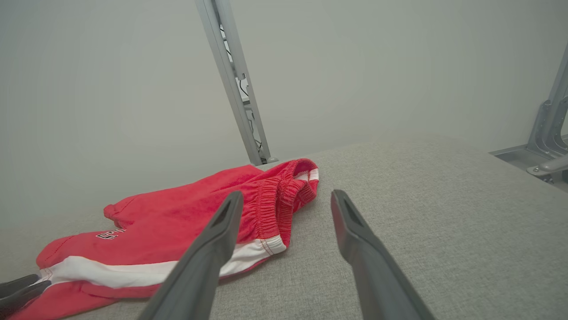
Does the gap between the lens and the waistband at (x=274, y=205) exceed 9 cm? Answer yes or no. yes
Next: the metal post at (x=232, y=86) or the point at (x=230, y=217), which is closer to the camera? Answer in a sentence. Between the metal post at (x=232, y=86) and the point at (x=230, y=217), the one more in the foreground is the point at (x=230, y=217).
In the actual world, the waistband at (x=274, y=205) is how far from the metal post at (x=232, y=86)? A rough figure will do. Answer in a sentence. The real-world distance between the waistband at (x=274, y=205) and the metal post at (x=232, y=86) is approximately 49 cm.
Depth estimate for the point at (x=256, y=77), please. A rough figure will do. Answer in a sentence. The point at (x=256, y=77) has a depth from the camera of 58 cm.
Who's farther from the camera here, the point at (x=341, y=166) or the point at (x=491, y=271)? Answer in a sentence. From the camera's viewpoint, the farther of the point at (x=341, y=166) and the point at (x=491, y=271) is the point at (x=341, y=166).
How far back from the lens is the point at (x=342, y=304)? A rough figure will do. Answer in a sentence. The camera sees the point at (x=342, y=304) at a depth of 15 cm.
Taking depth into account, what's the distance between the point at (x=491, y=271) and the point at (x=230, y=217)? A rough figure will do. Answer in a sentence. The vector from the point at (x=491, y=271) to the point at (x=230, y=217) has a length of 19 cm.
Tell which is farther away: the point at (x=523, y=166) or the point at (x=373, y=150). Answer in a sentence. Comparing the point at (x=373, y=150) and the point at (x=523, y=166), the more distant object is the point at (x=523, y=166).
